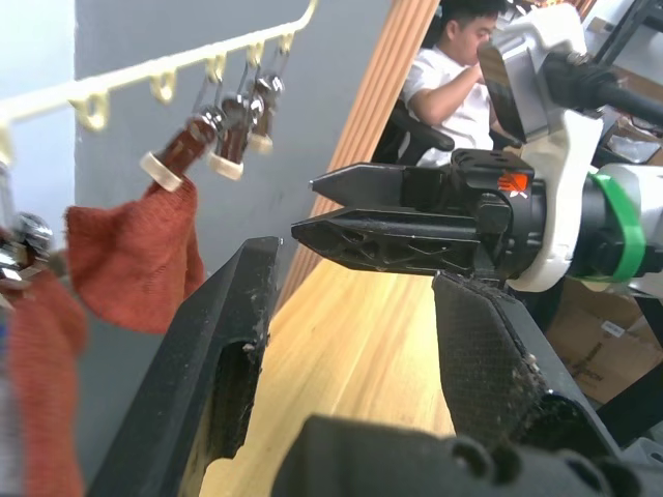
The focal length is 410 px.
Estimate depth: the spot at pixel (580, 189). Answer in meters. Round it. 0.16 m.
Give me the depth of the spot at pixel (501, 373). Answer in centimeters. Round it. 7 cm.
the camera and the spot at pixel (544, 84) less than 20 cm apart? Yes.
